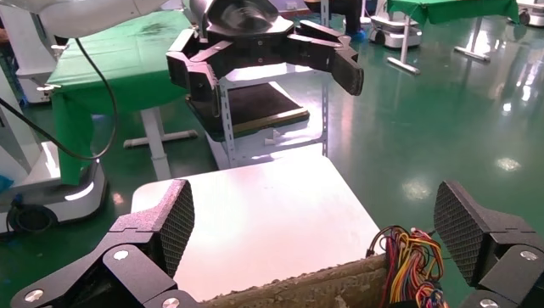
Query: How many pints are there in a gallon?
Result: Eight pints
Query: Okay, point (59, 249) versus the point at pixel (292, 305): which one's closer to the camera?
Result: the point at pixel (292, 305)
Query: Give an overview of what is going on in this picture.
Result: A gripper's two dark jaws reach in from the bottom corners, above a plain white surface and a bundle of thin wires. Another black gripper hangs near the top, with a metal-framed rack behind it. The room has a shiny floor and tables draped with cloth.
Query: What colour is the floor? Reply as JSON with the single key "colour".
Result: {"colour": "green"}
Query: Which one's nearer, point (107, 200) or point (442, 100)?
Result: point (107, 200)
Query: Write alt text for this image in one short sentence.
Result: Robot grippers around a white surface in a workspace.
